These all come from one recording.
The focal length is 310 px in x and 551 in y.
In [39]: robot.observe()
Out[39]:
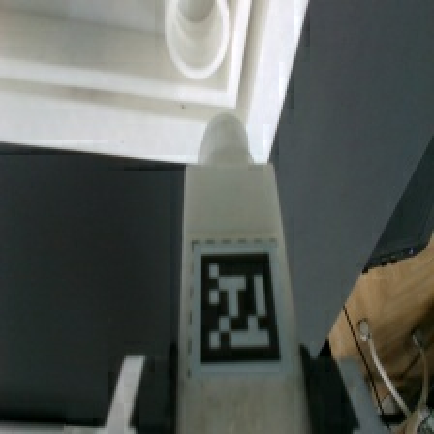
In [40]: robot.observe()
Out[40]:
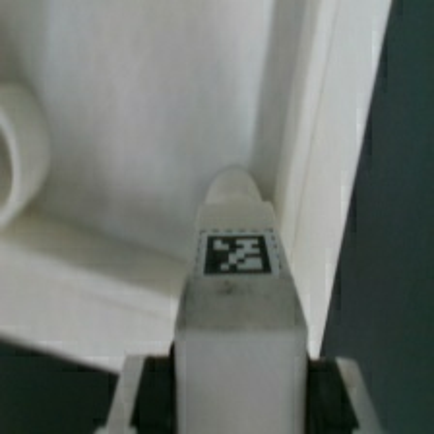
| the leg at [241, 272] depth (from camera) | 3.2 inches. |
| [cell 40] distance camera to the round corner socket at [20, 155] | 5.3 inches. |
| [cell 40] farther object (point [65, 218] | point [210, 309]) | Point [65, 218]. |
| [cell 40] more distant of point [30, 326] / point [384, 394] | Point [384, 394]. |
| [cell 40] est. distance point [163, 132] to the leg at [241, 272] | 3.5 inches. |
